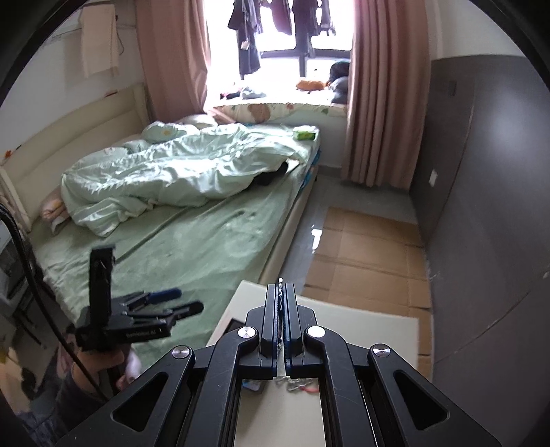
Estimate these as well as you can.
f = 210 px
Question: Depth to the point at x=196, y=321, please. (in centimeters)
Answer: 42.3 cm

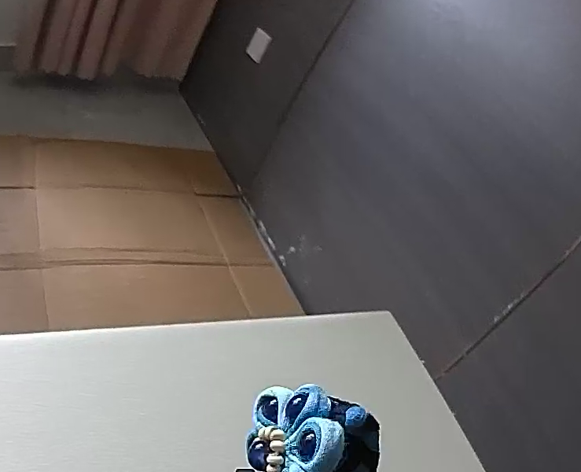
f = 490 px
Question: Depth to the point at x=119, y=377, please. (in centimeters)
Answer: 26.7 cm

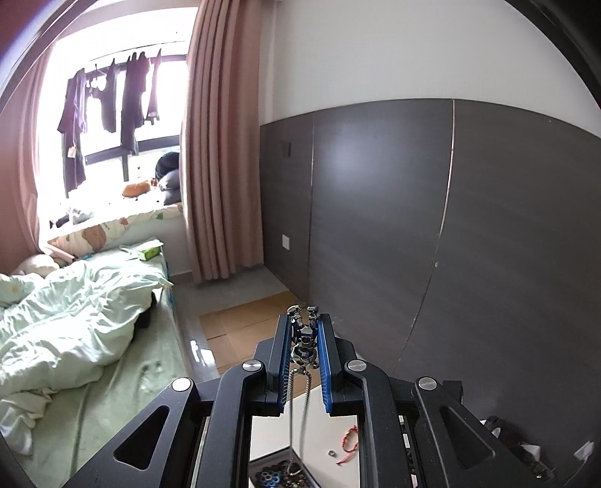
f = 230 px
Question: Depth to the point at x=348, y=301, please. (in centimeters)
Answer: 111.9 cm

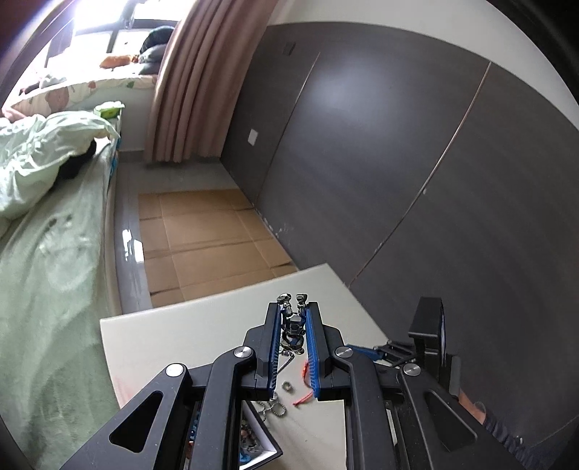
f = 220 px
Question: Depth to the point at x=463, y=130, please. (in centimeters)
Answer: 42.4 cm

